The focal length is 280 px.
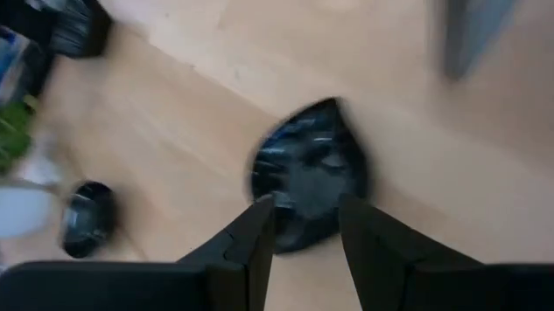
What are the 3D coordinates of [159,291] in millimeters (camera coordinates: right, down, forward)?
(-15, 17, 36)

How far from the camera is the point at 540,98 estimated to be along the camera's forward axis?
149 millimetres

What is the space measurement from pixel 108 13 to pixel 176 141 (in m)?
0.248

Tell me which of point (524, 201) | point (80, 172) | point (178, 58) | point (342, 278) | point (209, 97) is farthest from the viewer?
point (80, 172)

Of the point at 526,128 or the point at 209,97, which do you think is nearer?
the point at 526,128

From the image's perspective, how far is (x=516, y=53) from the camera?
0.156 meters

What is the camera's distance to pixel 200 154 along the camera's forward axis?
265 millimetres

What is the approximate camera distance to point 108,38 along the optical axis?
0.379 m

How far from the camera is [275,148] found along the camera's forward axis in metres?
0.198

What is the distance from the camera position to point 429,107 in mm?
175

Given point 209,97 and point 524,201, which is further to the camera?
point 209,97

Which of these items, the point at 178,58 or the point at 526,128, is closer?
the point at 526,128

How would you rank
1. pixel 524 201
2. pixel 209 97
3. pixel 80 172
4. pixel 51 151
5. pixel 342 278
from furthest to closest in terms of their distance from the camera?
pixel 51 151 > pixel 80 172 > pixel 209 97 > pixel 342 278 > pixel 524 201

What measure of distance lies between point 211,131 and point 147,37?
0.167m

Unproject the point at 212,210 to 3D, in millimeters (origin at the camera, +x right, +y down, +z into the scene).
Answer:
(-57, 48, 250)

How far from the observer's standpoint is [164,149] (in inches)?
11.51

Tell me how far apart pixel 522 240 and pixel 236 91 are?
0.221 m

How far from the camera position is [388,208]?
0.587 feet

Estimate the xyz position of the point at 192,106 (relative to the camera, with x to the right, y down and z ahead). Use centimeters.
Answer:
(-8.3, -4.9, 28.0)

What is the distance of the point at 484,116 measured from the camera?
0.524 ft

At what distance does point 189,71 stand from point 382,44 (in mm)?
188

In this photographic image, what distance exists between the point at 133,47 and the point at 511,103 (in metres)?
0.376

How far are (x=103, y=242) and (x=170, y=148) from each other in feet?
0.430
